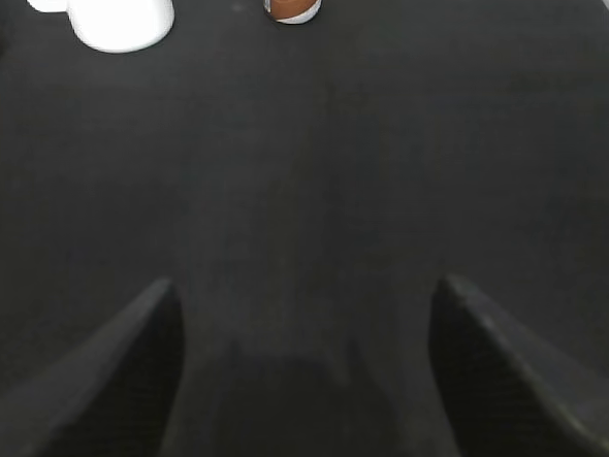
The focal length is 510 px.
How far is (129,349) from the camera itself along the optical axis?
8.5 centimetres

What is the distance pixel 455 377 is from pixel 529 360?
2.4 cm

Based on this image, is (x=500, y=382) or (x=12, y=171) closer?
(x=500, y=382)

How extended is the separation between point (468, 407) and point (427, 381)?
15.1 cm

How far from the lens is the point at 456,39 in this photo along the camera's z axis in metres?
0.416

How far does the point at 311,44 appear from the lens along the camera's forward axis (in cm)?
41.9

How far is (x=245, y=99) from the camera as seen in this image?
37.6 centimetres

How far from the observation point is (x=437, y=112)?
35.9 cm

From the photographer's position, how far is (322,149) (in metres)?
0.340

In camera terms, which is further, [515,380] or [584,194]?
[584,194]

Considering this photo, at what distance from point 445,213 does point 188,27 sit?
0.933ft

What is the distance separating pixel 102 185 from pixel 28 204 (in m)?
0.044

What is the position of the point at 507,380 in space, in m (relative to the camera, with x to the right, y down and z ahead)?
(0.032, 0.024, 0.081)

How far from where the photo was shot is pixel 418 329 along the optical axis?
0.836ft

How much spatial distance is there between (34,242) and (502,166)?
288 mm

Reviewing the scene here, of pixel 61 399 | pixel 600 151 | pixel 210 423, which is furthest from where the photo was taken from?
pixel 600 151

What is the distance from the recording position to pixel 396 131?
34.8 centimetres

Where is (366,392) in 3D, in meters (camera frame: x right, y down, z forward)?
(0.029, 0.076, 0.236)

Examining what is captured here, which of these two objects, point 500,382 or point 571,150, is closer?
point 500,382

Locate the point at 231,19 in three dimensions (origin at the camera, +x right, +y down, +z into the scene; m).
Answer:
(-0.064, -0.186, 0.446)

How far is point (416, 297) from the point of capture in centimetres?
26.6

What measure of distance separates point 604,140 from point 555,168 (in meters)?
0.047

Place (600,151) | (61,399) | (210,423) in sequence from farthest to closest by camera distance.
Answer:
(600,151) > (210,423) > (61,399)
